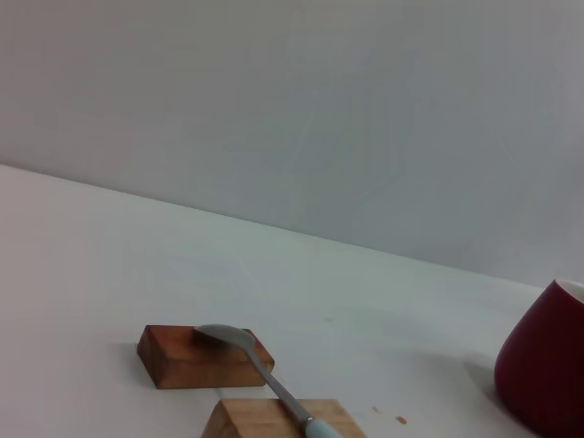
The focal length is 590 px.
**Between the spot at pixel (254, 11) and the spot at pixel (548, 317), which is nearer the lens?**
spot at pixel (548, 317)

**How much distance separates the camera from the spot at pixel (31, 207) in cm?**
39.3

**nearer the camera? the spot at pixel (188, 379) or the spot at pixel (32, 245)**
spot at pixel (188, 379)

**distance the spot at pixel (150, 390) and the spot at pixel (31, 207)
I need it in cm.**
19.0

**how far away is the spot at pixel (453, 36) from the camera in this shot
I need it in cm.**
56.3

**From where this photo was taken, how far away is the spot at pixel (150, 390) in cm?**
26.2

